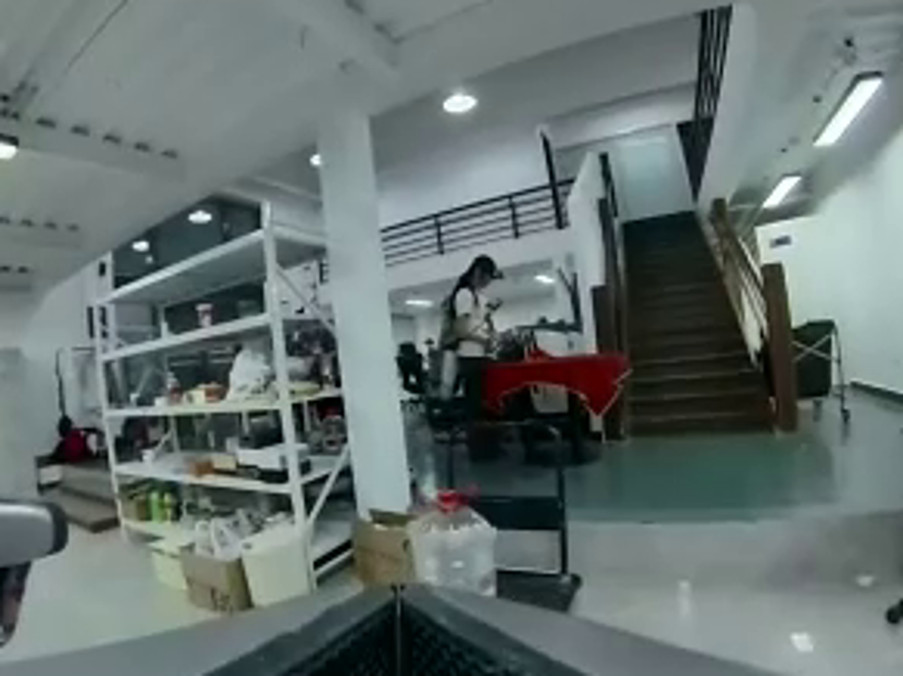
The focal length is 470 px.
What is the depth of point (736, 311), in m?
4.263
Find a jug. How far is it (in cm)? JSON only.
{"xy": [445, 547], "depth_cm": 143.4}
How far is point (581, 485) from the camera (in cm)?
266.6
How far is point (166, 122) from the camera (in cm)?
272.4
